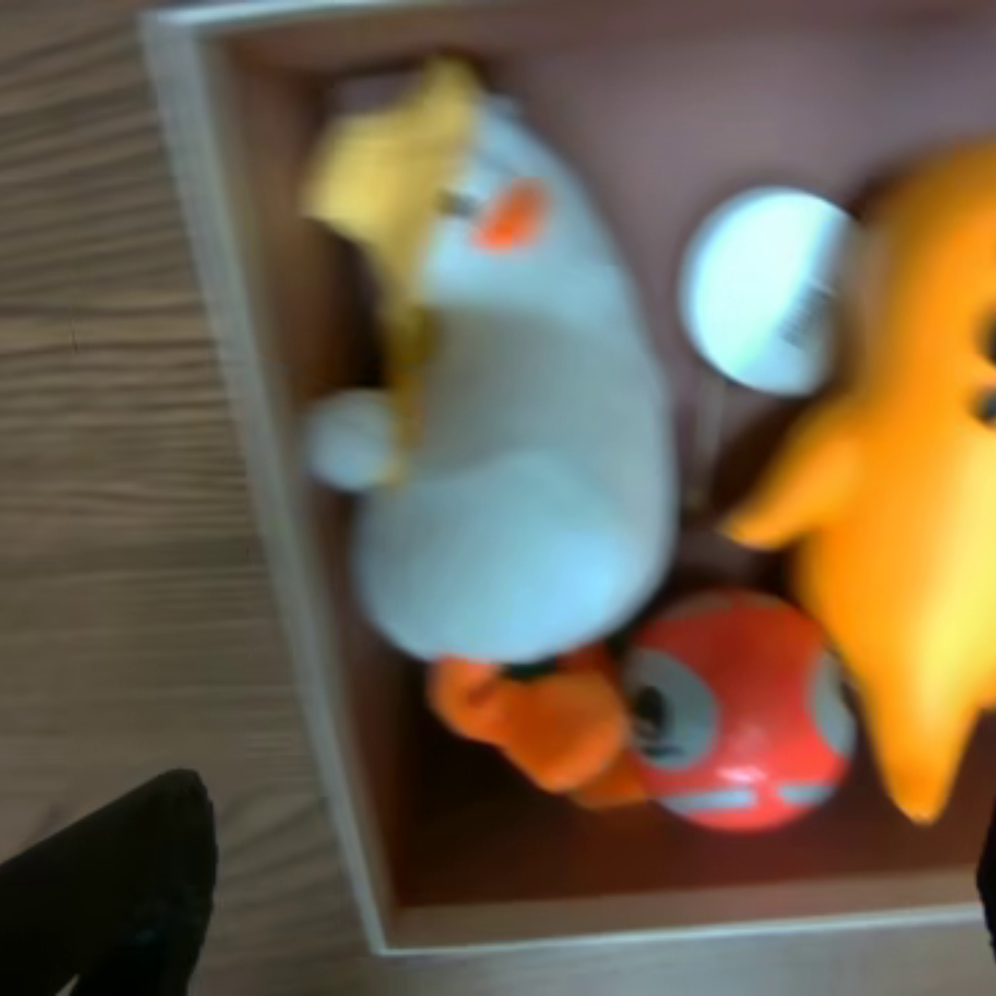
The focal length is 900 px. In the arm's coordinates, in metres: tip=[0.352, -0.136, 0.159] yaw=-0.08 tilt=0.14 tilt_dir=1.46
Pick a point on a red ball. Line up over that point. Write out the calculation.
Red ball: pixel (731, 668)
Spot straight below the gripper: (598, 514)
Error right in the picture: about 0.031 m
Error up in the picture: about -0.038 m
Picture right, in the arm's axes = (cos(yaw), sin(yaw)) = (cos(-0.08), sin(-0.08)) = (0.997, -0.080)
Picture up, in the arm's axes = (-sin(yaw), cos(yaw)) = (0.080, 0.997)
Move = error right * picture right + error up * picture up = 0.031 * (0.997, -0.080) + (-0.038) * (0.080, 0.997) = (0.028, -0.040) m
Target = tip + move = (0.352, -0.136) + (0.028, -0.040) = (0.380, -0.176) m
Distance to move = sqrt(0.028^2 + (-0.040)^2) = 0.049 m
Already lined up (within 0.02 m)? 0.049 >= 0.02, so no
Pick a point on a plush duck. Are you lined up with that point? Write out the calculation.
Plush duck: pixel (504, 455)
Spot straight below the gripper: (598, 514)
Error right in the picture: about -0.019 m
Error up in the picture: about 0.012 m
Picture right, in the arm's axes = (cos(yaw), sin(yaw)) = (cos(-0.08), sin(-0.08)) = (0.997, -0.080)
Picture up, in the arm's axes = (-sin(yaw), cos(yaw)) = (0.080, 0.997)
Move = error right * picture right + error up * picture up = -0.019 * (0.997, -0.080) + 0.012 * (0.080, 0.997) = (-0.018, 0.013) m
Target = tip + move = (0.352, -0.136) + (-0.018, 0.013) = (0.334, -0.123) m
Distance to move = sqrt((-0.018)^2 + 0.013^2) = 0.022 m
Lined up (within 0.02 m)? 0.022 >= 0.02, so no
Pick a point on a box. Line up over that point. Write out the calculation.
Box: pixel (695, 98)
Spot straight below the gripper: (598, 514)
Error right in the picture: about 0.023 m
Error up in the picture: about 0.087 m
Picture right, in the arm's axes = (cos(yaw), sin(yaw)) = (cos(-0.08), sin(-0.08)) = (0.997, -0.080)
Picture up, in the arm's axes = (-sin(yaw), cos(yaw)) = (0.080, 0.997)
Move = error right * picture right + error up * picture up = 0.023 * (0.997, -0.080) + 0.087 * (0.080, 0.997) = (0.030, 0.085) m
Target = tip + move = (0.352, -0.136) + (0.030, 0.085) = (0.382, -0.051) m
Distance to move = sqrt(0.030^2 + 0.085^2) = 0.090 m
Already lined up (within 0.02 m)? 0.090 >= 0.02, so no
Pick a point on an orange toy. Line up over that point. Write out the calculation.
Orange toy: pixel (953, 485)
Spot straight below the gripper: (598, 514)
Error right in the picture: about 0.075 m
Error up in the picture: about 0.007 m
Picture right, in the arm's axes = (cos(yaw), sin(yaw)) = (cos(-0.08), sin(-0.08)) = (0.997, -0.080)
Picture up, in the arm's axes = (-sin(yaw), cos(yaw)) = (0.080, 0.997)
Move = error right * picture right + error up * picture up = 0.075 * (0.997, -0.080) + 0.007 * (0.080, 0.997) = (0.075, 0.001) m
Target = tip + move = (0.352, -0.136) + (0.075, 0.001) = (0.427, -0.135) m
Distance to move = sqrt(0.075^2 + 0.001^2) = 0.075 m
Already lined up (within 0.02 m)? 0.075 >= 0.02, so no
